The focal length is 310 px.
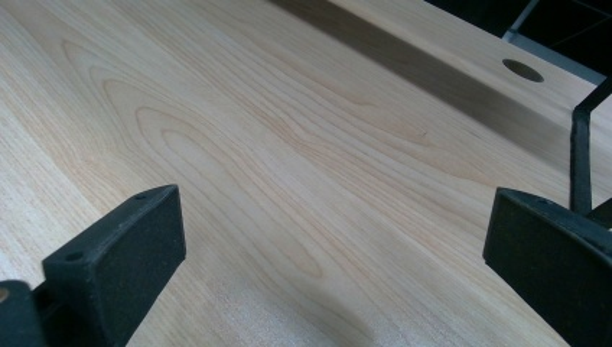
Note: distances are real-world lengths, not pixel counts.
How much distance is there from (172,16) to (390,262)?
0.33 m

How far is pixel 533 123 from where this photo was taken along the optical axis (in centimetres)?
35.7

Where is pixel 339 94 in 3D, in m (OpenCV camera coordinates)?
(0.034, -0.077, 0.307)

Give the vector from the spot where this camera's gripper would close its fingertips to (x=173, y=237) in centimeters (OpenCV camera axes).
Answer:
(-4.6, 1.1, -2.5)

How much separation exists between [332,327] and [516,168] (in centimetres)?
23.9

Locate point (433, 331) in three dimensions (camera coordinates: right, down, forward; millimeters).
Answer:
(69, 85, 168)

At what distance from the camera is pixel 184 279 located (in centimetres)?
15.6

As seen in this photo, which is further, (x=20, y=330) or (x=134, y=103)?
(x=134, y=103)

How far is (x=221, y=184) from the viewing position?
20.2 centimetres

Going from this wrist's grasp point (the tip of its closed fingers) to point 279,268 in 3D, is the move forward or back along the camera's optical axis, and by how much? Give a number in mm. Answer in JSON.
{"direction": "forward", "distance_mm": 60}

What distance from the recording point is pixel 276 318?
0.506ft

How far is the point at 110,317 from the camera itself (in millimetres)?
60

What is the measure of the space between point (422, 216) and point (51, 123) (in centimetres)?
25.9

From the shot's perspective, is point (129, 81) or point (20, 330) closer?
point (20, 330)

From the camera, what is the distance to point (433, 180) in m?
0.25

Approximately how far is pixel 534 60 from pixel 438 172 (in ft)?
1.36

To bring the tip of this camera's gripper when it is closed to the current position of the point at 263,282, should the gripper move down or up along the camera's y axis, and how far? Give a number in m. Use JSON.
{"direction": "down", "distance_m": 0.051}

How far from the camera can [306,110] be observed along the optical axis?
277 mm

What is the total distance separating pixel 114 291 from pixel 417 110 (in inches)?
12.30

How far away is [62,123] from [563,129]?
48.9 centimetres

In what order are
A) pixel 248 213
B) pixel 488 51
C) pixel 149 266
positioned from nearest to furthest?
pixel 149 266
pixel 248 213
pixel 488 51

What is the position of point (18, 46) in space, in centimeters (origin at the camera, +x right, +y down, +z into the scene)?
(-22.9, -10.1, 24.9)

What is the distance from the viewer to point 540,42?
120.6 centimetres

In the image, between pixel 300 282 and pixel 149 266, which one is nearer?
pixel 149 266

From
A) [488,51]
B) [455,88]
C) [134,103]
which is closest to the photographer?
[134,103]

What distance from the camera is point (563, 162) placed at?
31.4 cm

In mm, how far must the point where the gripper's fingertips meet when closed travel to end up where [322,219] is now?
92
